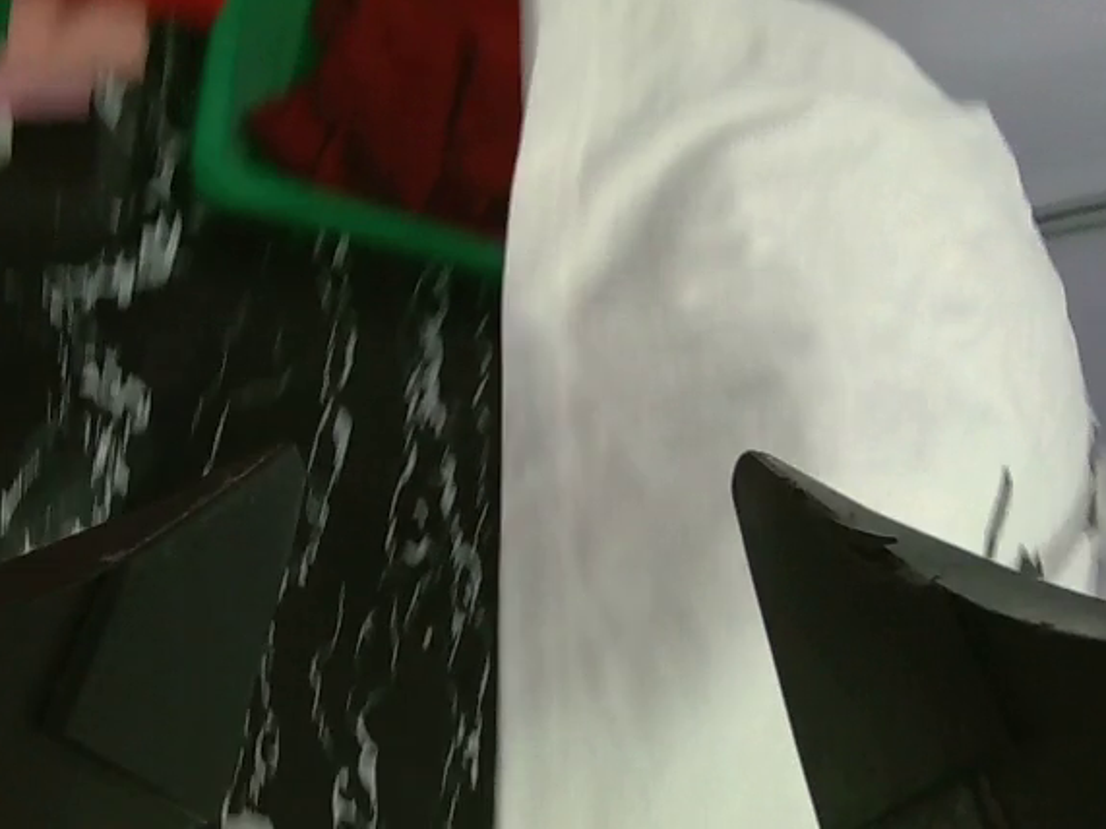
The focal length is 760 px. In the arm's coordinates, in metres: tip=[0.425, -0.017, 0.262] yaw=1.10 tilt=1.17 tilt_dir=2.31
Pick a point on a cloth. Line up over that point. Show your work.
Cloth: pixel (405, 117)
Going straight down, the gripper lands at: (165, 483)
Gap right in the picture: about 0.084 m
Gap up in the picture: about 0.188 m
Picture right, in the arm's axes = (cos(yaw), sin(yaw)) = (cos(1.10), sin(1.10)) = (0.454, 0.891)
Picture up, in the arm's axes = (-sin(yaw), cos(yaw)) = (-0.891, 0.454)
Move = gap right * picture right + gap up * picture up = 0.084 * (0.454, 0.891) + 0.188 * (-0.891, 0.454) = (-0.129, 0.160) m
Goal = tip + move = (0.425, -0.017) + (-0.129, 0.160) = (0.296, 0.143) m
Length of the move = sqrt((-0.129)^2 + 0.160^2) = 0.206 m
Lined up before the move (within 0.02 m)? 0.206 >= 0.02, so no
